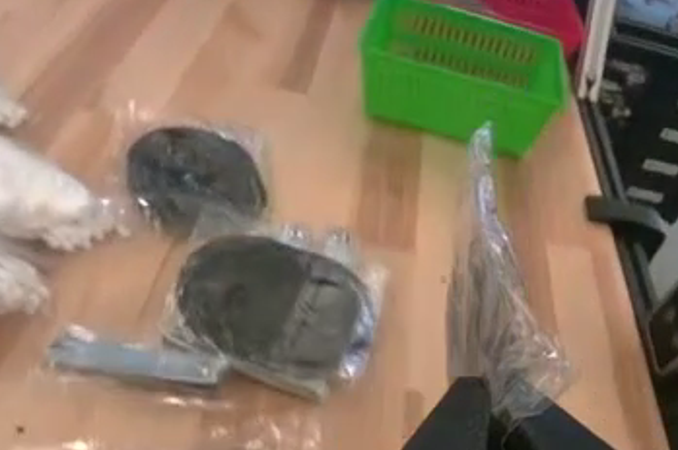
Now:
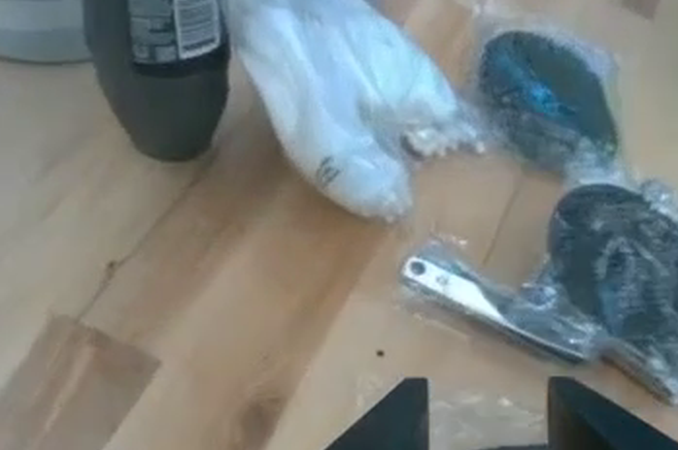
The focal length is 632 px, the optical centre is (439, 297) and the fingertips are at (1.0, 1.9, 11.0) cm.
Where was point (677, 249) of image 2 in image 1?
[304, 275]
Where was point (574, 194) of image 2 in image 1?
[199, 252]
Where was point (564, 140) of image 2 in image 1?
[204, 210]
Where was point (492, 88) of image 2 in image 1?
[134, 180]
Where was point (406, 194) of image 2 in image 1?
[38, 285]
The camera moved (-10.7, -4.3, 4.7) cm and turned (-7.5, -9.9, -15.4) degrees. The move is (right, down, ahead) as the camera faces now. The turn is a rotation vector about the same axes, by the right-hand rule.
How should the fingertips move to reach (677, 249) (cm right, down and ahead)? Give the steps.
Same point in image 1: (304, 275)
Lens distortion: small
Without the rotation = (304, 275) rotated by (7.5, 9.9, 15.4) degrees = (434, 173)
Shift in x = 434 - 677 = -243 px
Pixels from centre = 434 - 439 = -5 px
Depth = (focal length × move right - pixels from centre × move ahead) / shift = (632 × (-10.7) - (-5) × 4.7) / (-243) = (-6762.4 - (-23.5)) / (-243) = -6738.9 / (-243) = 27.7 cm
Right of the camera = (x - centre x) × depth / focal length = (677 - 439) × 27.7 / 632 = 10.4 cm
Down from the camera = (y - centre y) × depth / focal length = (249 - 297) × 27.7 / 632 = -2.1 cm
Offset = (right, down, depth) - fingertips = (10.4, -2.1, 27.7) - (1.0, 1.9, 11.0) = (9.4, -4.0, 16.7) cm
Would closing now pinch that exact spot? no
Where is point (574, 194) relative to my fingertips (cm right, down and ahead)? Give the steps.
Same point in image 1: (199, 252)
Lens distortion: small
Without the rotation = (199, 252) rotated by (7.5, 9.9, 15.4) degrees = (343, 126)
Shift in x = 343 - 574 = -231 px
Pixels from centre = 343 - 439 = -96 px
Depth = (focal length × move right - pixels from centre × move ahead) / shift = (632 × (-10.7) - (-96) × 4.7) / (-231) = (-6762.4 - (-451.2)) / (-231) = -6311.2 / (-231) = 27.3 cm
Right of the camera = (x - centre x) × depth / focal length = (574 - 439) × 27.3 / 632 = 5.8 cm
Down from the camera = (y - centre y) × depth / focal length = (194 - 297) × 27.3 / 632 = -4.4 cm
Offset = (right, down, depth) - fingertips = (5.8, -4.4, 27.3) - (1.0, 1.9, 11.0) = (4.8, -6.3, 16.3) cm
Would closing now pinch that exact spot? no
